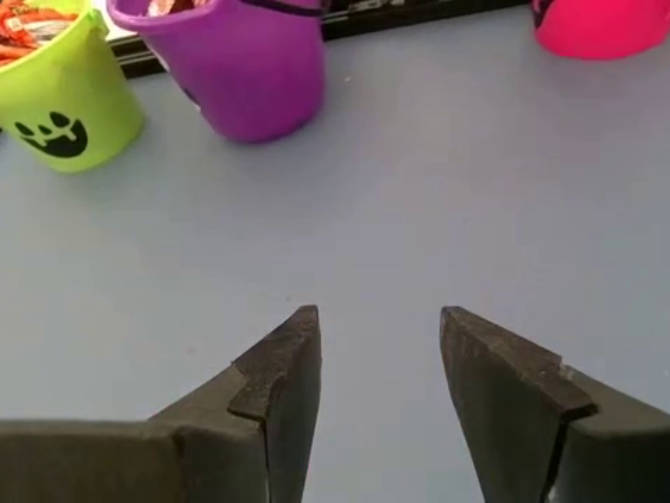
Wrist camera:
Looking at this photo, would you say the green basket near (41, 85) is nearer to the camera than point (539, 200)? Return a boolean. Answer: false
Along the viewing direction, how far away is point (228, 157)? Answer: 409 mm
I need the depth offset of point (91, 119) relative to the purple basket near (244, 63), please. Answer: 89 mm
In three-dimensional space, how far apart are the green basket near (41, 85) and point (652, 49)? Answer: 501 mm
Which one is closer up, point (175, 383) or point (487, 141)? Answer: point (175, 383)
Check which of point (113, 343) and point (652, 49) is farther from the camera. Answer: point (652, 49)
